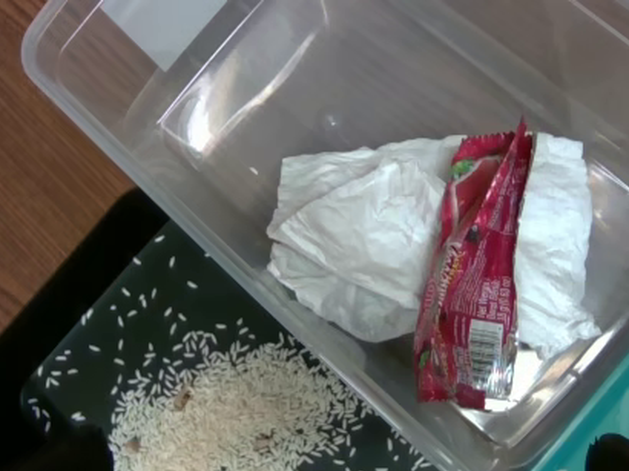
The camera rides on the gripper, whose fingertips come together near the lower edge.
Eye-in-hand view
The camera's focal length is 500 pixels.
[request] Side offset from my fingertips to the red printed wrapper at pixel [467, 316] (m)?
[reply] right: 0.056 m
[request] Give me the range from the camera to the red printed wrapper at pixel [467, 316]. [m]
[reply] around 0.240 m
